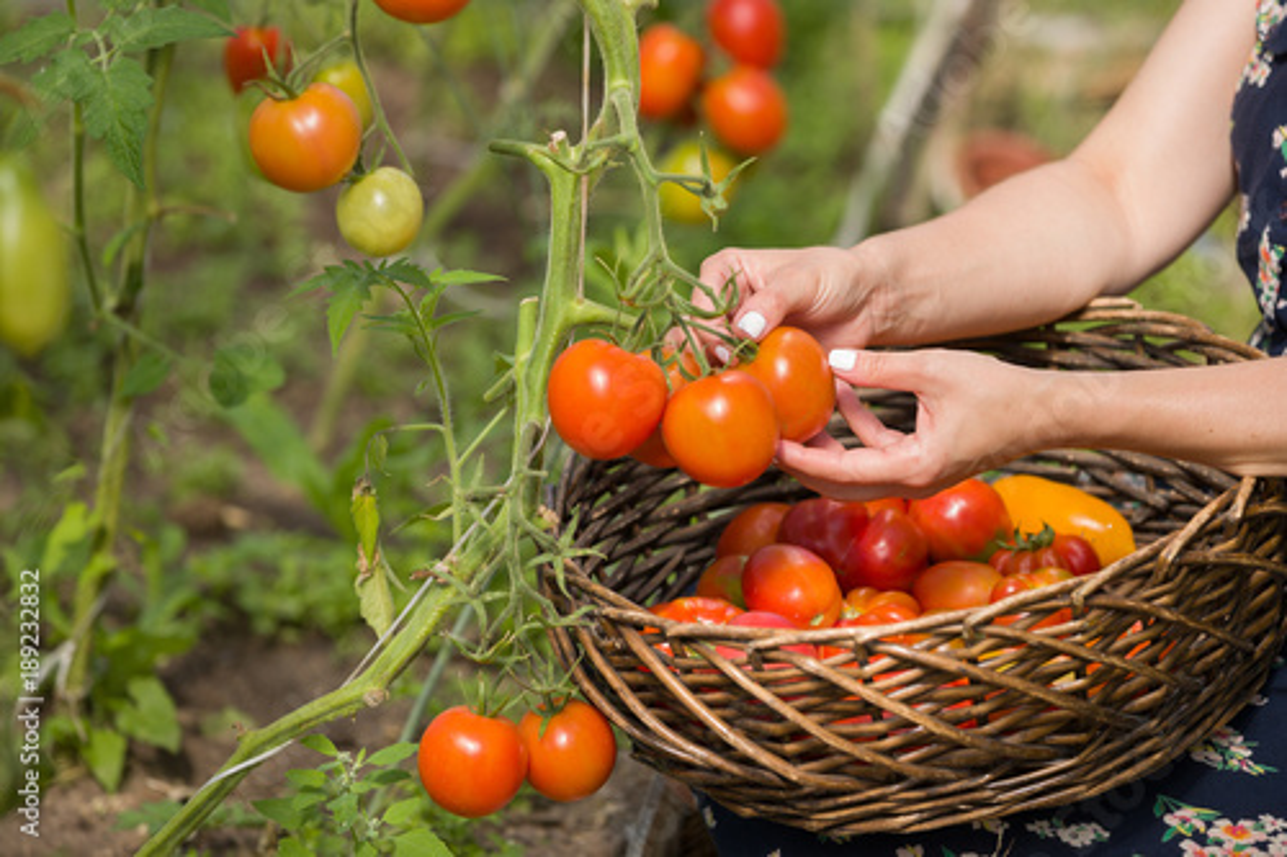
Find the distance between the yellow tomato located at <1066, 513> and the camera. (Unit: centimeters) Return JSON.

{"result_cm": 117.7}

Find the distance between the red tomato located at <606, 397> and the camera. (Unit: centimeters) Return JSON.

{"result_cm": 95.9}

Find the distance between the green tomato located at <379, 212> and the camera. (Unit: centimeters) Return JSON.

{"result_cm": 106.1}

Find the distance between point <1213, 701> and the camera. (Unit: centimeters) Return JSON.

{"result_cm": 104.3}

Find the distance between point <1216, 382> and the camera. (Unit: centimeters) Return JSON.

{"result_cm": 105.0}

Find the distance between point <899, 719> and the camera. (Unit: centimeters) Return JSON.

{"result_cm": 94.7}

